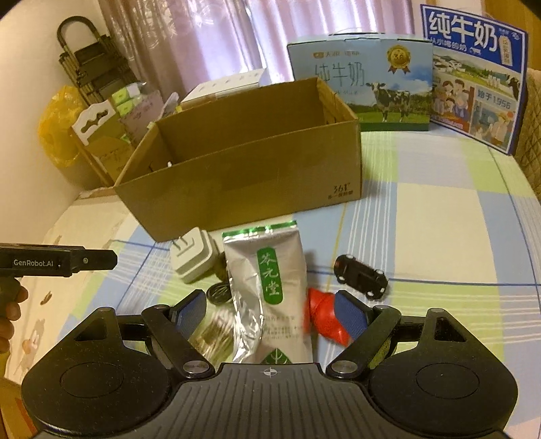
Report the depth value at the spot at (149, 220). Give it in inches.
13.7 in.
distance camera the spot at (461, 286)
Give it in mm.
228 mm.
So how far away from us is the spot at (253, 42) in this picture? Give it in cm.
110.5 cm.
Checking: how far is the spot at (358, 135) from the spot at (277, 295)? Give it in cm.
20.3 cm.
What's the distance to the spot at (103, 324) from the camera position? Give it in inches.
2.8 in.
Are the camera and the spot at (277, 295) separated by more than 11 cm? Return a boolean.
True
